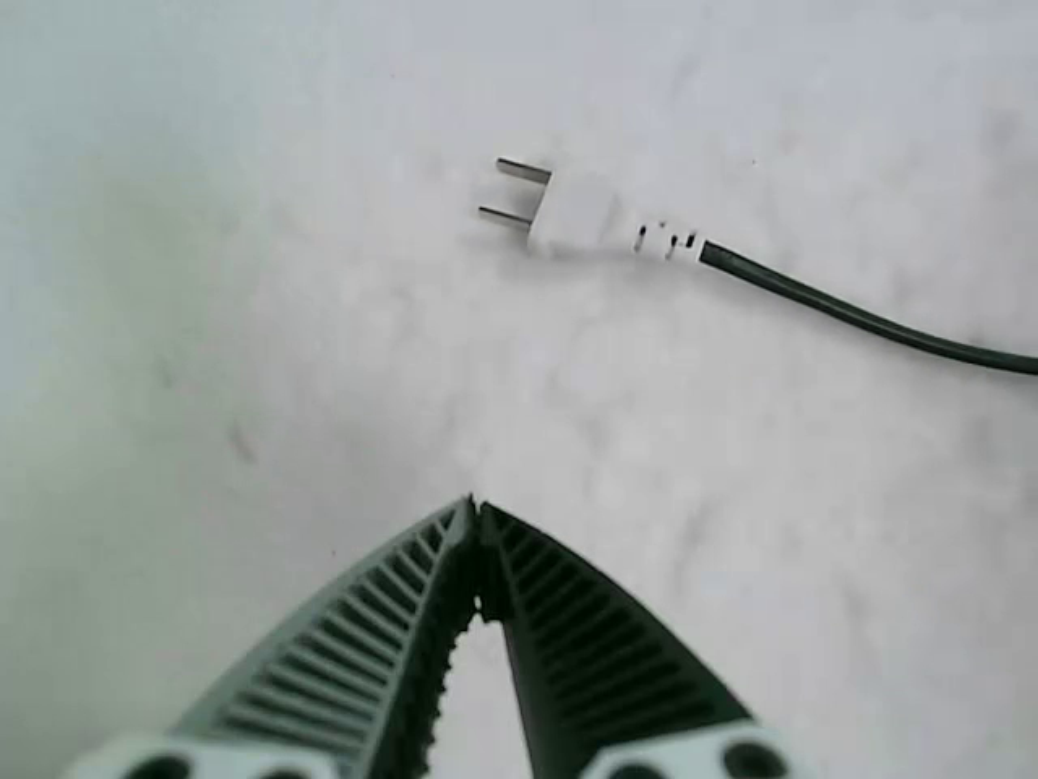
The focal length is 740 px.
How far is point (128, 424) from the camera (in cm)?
16.7
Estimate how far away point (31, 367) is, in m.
0.17
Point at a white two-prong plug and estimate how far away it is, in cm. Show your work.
Position in the image: (581, 218)
Edge pixels: (585, 253), (598, 176)
Span in the image = √((598 - 585)² + (253 - 176)²) = 78 px
Real span ≈ 1.6 cm
Distance from the camera = focal length · real span / span in the image = 740 · 1.6 / 78 = 15.2 cm
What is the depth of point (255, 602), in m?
0.16
